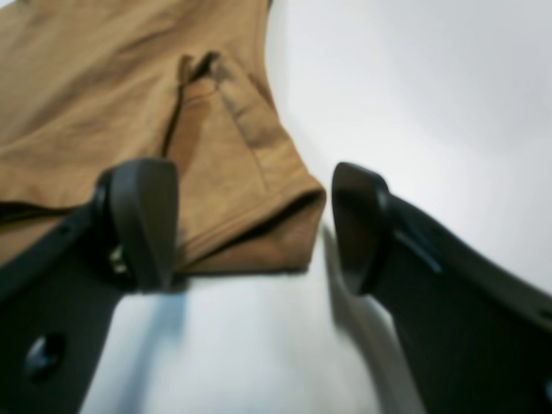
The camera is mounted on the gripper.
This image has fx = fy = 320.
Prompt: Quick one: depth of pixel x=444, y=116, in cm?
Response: approx. 16.3 centimeters

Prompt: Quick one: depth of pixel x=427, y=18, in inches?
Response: approx. 7.3 inches

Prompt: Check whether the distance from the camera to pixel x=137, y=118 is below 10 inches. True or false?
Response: true

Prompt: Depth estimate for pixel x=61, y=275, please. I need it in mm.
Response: approx. 65 millimeters

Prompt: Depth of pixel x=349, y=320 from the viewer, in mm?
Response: approx. 138 millimeters

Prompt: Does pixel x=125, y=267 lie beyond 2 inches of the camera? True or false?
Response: true

